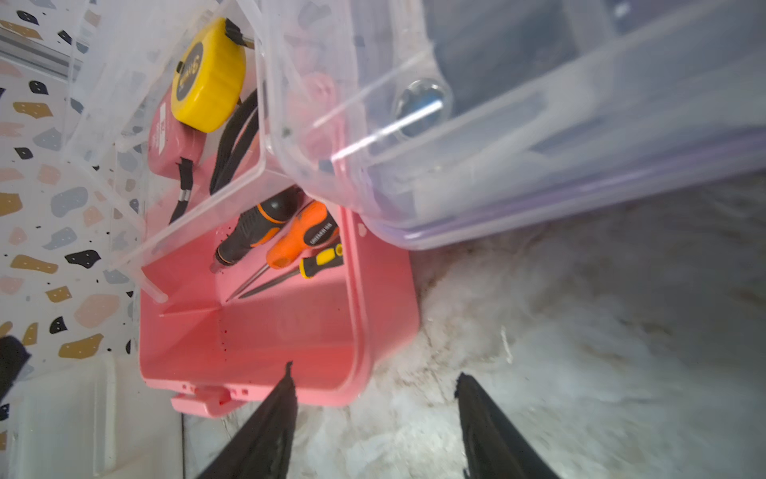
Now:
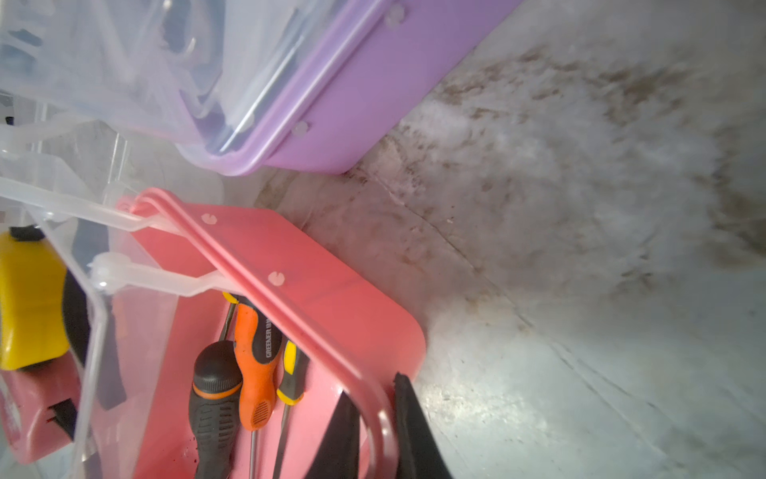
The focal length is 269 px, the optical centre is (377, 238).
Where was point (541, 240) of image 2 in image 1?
out of view
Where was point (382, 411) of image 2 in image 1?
moved
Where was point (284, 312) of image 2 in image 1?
moved
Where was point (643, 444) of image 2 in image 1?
out of view
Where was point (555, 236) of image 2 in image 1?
out of view
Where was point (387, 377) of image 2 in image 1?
moved
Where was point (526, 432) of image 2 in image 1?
out of view
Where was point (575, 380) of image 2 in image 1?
out of view
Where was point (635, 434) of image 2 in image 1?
out of view
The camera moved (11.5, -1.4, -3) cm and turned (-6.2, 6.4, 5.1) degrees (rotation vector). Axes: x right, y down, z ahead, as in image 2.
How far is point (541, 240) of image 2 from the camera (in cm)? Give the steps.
Match in image 1: out of view, so can't triangulate
Depth ≈ 11.8 cm
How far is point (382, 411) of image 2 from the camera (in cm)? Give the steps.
Match in image 1: it moved, so can't triangulate
Depth ≈ 7.7 cm
